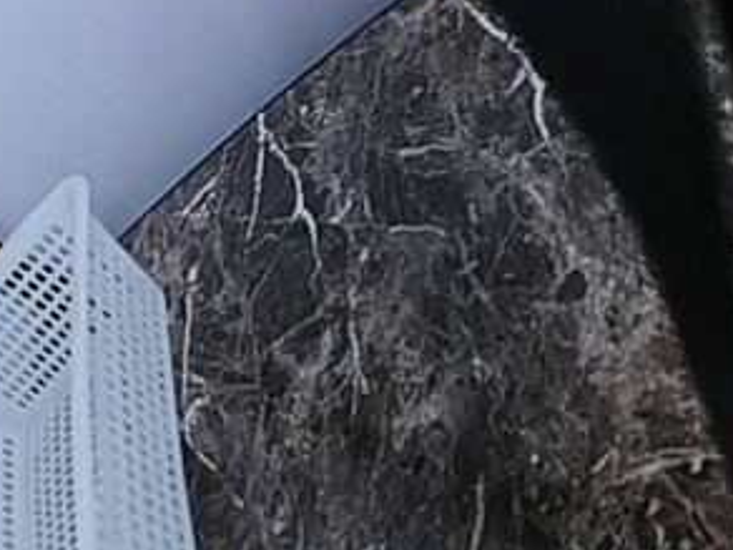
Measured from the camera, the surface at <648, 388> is 32.7 cm away.
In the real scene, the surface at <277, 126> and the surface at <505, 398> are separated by 31.0 cm, point to point.
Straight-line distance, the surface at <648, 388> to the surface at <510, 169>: 15.1 cm.
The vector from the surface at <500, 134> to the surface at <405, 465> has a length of 18.0 cm.
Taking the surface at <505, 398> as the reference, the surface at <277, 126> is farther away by 23.4 cm.
